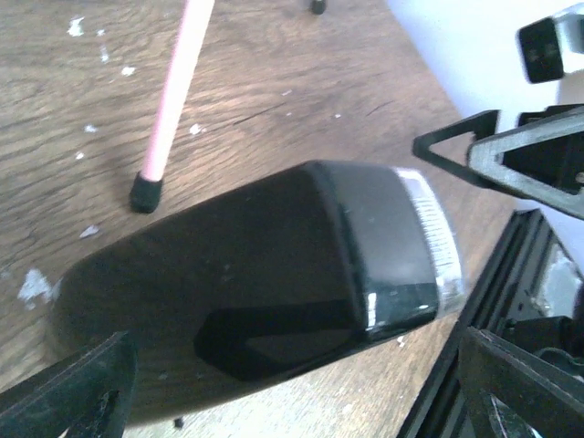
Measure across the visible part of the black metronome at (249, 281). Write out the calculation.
Real size ≈ 4.6 cm
Edges: (217, 197), (287, 379)
Size in pixels = sqrt((287 - 217)^2 + (379 - 197)^2) = 195 px
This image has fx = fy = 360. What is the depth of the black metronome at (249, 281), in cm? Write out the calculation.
Distance from the camera = focal length * real size / size in pixels = 360 * 4.6 / 195 = 8.5 cm
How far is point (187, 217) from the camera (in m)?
0.098
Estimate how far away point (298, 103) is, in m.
0.378
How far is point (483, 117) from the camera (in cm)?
29.8
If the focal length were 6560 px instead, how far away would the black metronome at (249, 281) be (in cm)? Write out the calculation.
Distance from the camera = focal length * real size / size in pixels = 6560 * 4.6 / 195 = 154.7 cm
